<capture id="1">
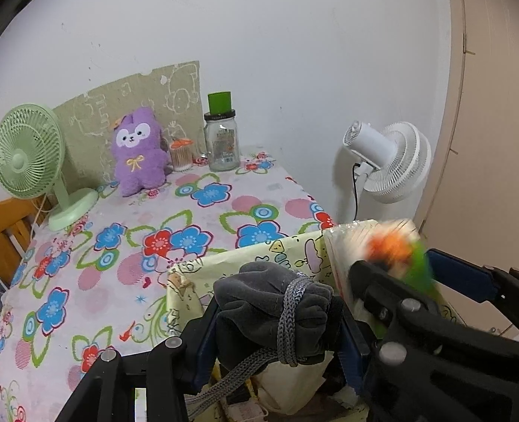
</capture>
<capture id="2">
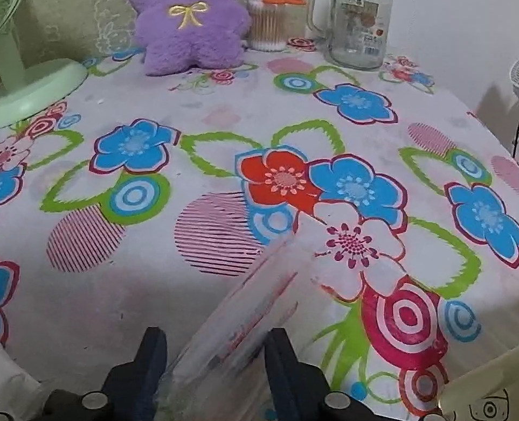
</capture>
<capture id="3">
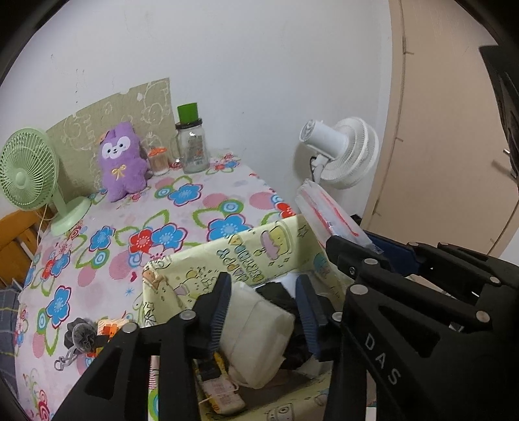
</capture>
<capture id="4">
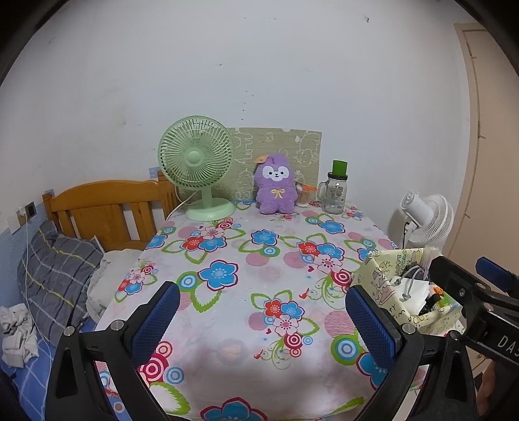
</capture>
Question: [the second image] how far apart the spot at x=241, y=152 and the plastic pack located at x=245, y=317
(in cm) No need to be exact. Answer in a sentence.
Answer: The estimated distance from the plastic pack located at x=245, y=317 to the spot at x=241, y=152 is 14 cm.

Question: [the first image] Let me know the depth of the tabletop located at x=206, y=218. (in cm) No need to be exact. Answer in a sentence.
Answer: The tabletop located at x=206, y=218 is at a depth of 39 cm.

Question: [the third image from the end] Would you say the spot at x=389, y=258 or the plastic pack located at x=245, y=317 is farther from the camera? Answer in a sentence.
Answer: As for the spot at x=389, y=258 and the plastic pack located at x=245, y=317, the farther away is the spot at x=389, y=258.

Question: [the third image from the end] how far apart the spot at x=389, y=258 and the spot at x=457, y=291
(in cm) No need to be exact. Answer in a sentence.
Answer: The segment joining the spot at x=389, y=258 and the spot at x=457, y=291 has a length of 5 cm.

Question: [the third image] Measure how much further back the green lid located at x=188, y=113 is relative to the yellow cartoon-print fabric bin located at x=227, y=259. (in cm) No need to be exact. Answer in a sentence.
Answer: Measured from the camera, the green lid located at x=188, y=113 sits behind the yellow cartoon-print fabric bin located at x=227, y=259 by 22 cm.

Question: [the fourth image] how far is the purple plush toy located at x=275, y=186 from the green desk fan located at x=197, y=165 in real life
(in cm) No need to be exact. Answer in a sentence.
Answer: The direct distance between the green desk fan located at x=197, y=165 and the purple plush toy located at x=275, y=186 works out to 27 cm.

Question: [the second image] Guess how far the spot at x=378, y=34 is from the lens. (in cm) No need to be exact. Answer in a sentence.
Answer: Along the camera's viewing axis, the spot at x=378, y=34 is 35 cm out.

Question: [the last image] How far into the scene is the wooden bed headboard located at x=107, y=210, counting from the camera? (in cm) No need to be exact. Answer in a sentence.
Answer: Seen from the camera, the wooden bed headboard located at x=107, y=210 lies at a depth of 71 cm.

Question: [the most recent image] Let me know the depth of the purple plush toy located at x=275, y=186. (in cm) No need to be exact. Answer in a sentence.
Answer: Seen from the camera, the purple plush toy located at x=275, y=186 lies at a depth of 64 cm.

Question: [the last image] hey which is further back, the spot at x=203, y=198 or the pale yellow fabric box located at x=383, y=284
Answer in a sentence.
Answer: Checking the spot at x=203, y=198 against the pale yellow fabric box located at x=383, y=284, the farther from the camera turns out to be the spot at x=203, y=198.

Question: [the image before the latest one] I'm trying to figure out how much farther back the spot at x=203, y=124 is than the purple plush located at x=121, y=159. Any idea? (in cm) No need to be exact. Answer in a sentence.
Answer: Along the optical axis, the spot at x=203, y=124 is offset behind the purple plush located at x=121, y=159 by 16 cm.

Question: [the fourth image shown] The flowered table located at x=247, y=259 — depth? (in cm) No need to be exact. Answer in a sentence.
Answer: As far as I can tell, the flowered table located at x=247, y=259 is 44 cm from the camera.

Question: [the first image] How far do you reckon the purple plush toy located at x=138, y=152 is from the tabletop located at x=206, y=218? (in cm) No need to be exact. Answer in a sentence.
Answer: From the purple plush toy located at x=138, y=152 to the tabletop located at x=206, y=218 it is 25 cm.

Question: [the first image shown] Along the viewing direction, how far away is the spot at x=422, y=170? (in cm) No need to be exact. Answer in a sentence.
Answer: The distance from the camera to the spot at x=422, y=170 is 52 cm.

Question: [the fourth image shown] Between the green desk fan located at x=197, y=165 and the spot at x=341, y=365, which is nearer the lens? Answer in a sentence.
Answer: Comparing the spot at x=341, y=365 with the green desk fan located at x=197, y=165, the nearer to the camera is the spot at x=341, y=365.

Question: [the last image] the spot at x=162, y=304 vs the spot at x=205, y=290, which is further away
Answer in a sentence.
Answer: Of the spot at x=162, y=304 and the spot at x=205, y=290, the one sitting further away is the spot at x=205, y=290.

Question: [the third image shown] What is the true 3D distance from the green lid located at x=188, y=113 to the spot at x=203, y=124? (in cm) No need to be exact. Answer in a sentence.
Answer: A straight line from the green lid located at x=188, y=113 to the spot at x=203, y=124 would be 16 cm long.

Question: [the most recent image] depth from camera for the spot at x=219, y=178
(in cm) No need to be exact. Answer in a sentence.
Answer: The spot at x=219, y=178 sits 55 cm from the camera.

